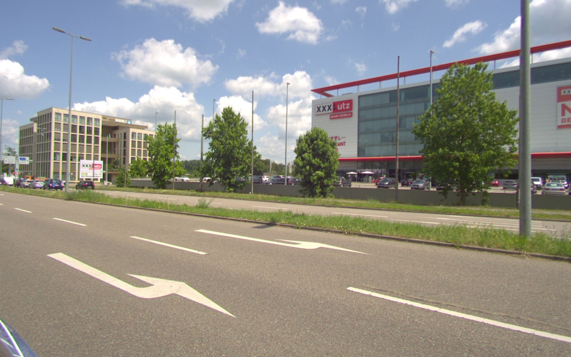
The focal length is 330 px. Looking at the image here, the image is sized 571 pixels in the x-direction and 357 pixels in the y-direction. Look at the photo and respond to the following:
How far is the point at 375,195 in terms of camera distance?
34.4 metres

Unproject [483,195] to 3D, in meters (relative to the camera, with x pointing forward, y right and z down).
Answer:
(28.49, 16.59, 1.38)

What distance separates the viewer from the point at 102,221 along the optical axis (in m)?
10.9

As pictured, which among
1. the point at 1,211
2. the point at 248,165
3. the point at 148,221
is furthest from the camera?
the point at 248,165

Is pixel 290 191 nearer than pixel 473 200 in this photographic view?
No

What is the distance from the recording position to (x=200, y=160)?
138ft

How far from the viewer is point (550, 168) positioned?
6735 cm

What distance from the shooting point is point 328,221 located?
366 inches

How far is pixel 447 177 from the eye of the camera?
23.8 meters

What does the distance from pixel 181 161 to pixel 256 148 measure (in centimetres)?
1691

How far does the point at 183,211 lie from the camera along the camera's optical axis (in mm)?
13008

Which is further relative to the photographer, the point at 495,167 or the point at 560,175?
the point at 560,175

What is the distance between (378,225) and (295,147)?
2515 cm

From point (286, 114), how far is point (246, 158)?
7.73m

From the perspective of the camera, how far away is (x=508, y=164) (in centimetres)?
2253

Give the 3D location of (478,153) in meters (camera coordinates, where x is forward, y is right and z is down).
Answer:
(21.88, 12.47, -1.55)

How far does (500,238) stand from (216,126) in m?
37.1

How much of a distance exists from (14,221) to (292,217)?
967cm

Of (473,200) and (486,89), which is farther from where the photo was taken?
(473,200)

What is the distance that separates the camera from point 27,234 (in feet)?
27.8

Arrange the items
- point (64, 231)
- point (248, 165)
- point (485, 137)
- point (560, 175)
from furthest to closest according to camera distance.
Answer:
point (560, 175)
point (248, 165)
point (485, 137)
point (64, 231)

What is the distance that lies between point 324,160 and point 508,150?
46.4ft

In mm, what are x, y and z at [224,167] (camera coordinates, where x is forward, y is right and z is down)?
(42695, -7900, -1448)
